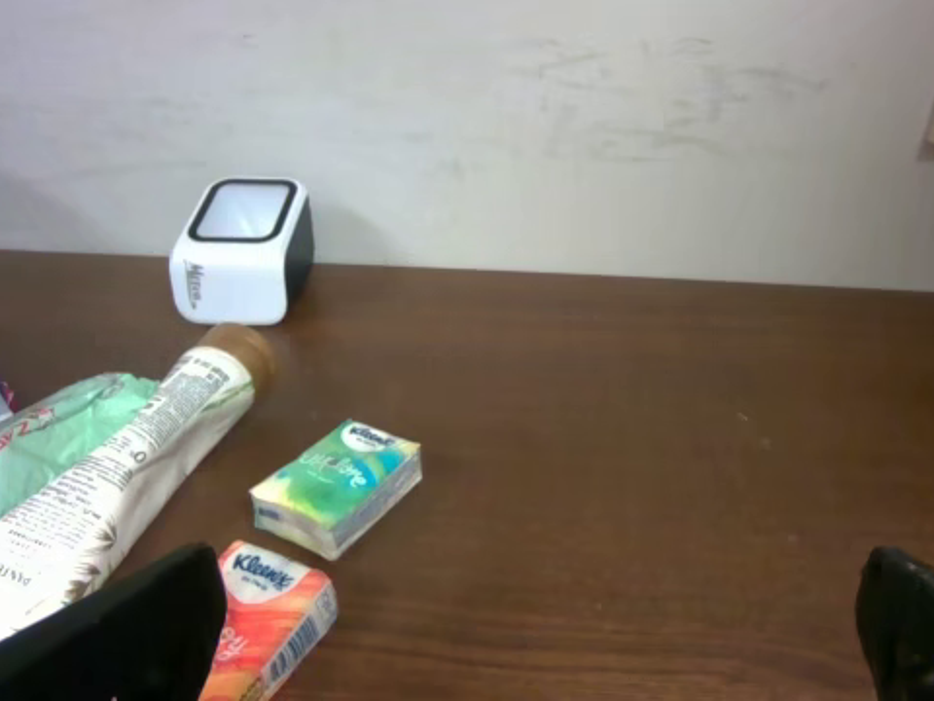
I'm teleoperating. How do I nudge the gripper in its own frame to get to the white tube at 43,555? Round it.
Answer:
left 21 centimetres, down 12 centimetres, forward 13 centimetres
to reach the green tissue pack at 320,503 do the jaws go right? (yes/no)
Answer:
no
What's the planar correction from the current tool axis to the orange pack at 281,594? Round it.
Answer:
left 11 centimetres, down 13 centimetres
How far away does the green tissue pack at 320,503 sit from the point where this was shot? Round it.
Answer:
roughly 30 centimetres
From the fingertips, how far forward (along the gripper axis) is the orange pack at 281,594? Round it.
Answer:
roughly 12 centimetres
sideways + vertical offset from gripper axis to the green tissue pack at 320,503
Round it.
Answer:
left 10 centimetres, down 12 centimetres
